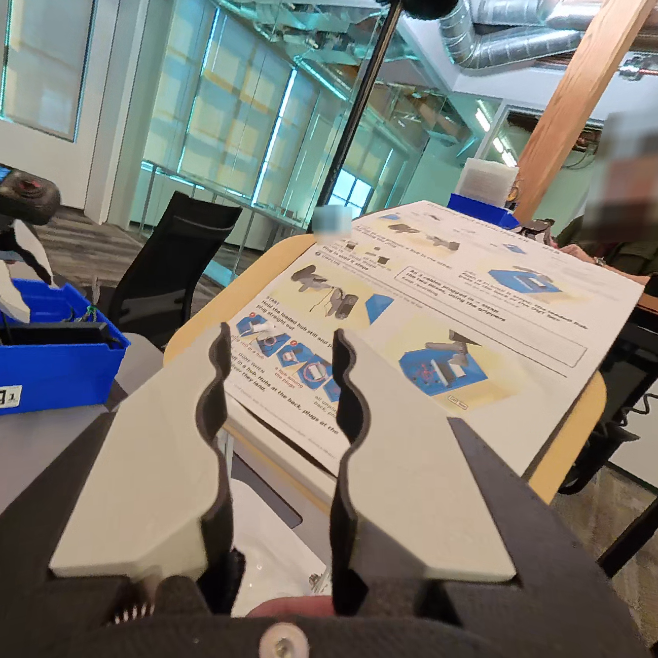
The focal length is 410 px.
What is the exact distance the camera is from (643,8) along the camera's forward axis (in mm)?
2253

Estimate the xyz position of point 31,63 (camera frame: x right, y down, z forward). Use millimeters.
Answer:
(-3021, -2622, 4073)

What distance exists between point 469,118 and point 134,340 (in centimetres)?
475.5

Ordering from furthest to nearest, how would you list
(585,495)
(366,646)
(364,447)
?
(585,495) → (364,447) → (366,646)

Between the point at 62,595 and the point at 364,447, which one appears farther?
the point at 364,447

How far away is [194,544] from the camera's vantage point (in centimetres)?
6.3

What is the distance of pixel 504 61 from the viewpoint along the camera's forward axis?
11.118ft

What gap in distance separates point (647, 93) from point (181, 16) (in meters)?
4.666

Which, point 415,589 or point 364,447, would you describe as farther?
point 364,447

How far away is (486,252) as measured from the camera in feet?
1.611

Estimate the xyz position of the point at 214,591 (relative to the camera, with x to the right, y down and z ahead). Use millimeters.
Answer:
(-100, 228, 319)

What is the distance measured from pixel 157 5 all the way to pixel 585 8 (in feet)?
13.383

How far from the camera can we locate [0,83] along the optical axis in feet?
12.859

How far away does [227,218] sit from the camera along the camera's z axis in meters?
1.463

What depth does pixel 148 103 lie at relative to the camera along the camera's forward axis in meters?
4.731

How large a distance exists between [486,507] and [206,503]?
5.0 centimetres

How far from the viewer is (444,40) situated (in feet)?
10.895

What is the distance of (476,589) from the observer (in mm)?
59

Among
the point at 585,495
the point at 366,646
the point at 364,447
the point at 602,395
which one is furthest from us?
the point at 585,495

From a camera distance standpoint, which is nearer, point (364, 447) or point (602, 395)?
point (364, 447)

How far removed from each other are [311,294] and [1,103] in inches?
208.76

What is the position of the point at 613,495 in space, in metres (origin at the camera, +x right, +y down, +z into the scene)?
(2.112, 1.299, 3.256)

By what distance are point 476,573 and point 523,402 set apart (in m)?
0.298
